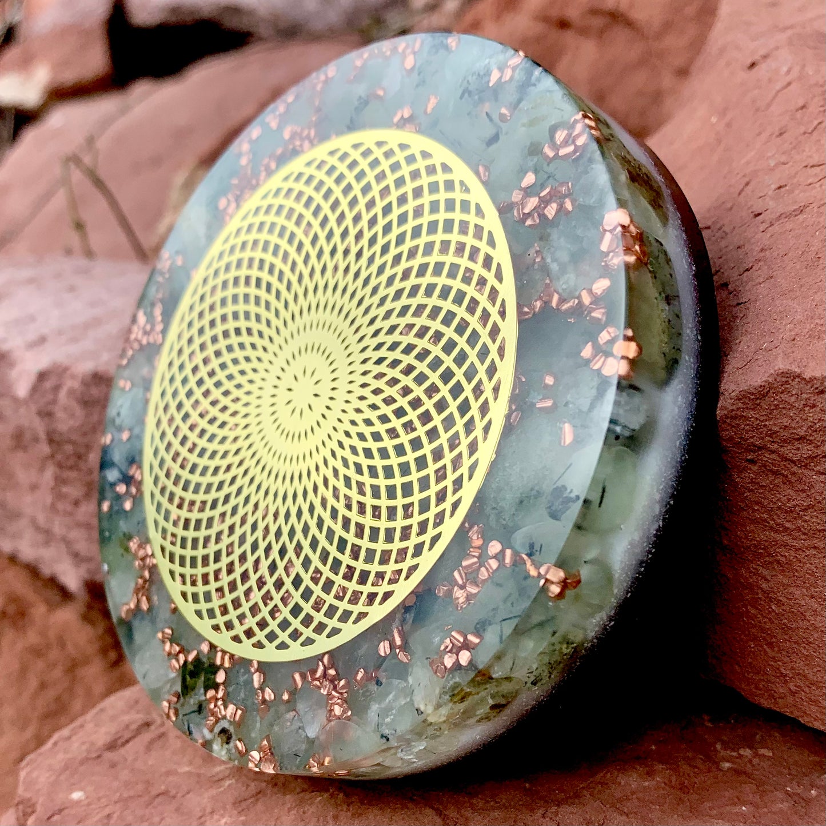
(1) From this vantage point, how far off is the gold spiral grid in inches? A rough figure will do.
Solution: 6
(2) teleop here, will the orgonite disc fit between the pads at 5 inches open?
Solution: yes
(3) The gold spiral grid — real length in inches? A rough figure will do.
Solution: 3
